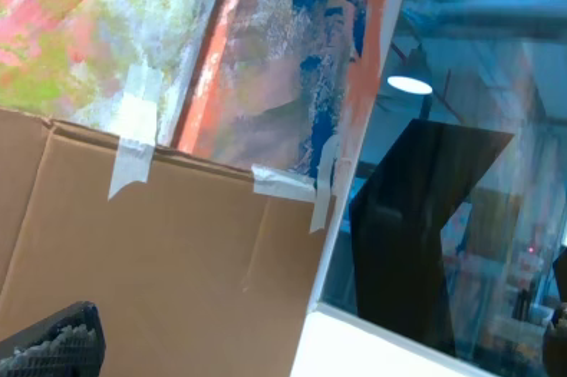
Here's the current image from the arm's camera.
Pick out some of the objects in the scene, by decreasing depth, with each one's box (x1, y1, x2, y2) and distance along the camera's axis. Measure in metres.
round ceiling lamp: [388, 46, 434, 95]; 0.980 m
white tape strip: [310, 135, 340, 232]; 0.926 m
white tape strip: [251, 165, 316, 202]; 0.794 m
white tape strip: [108, 65, 164, 199]; 0.568 m

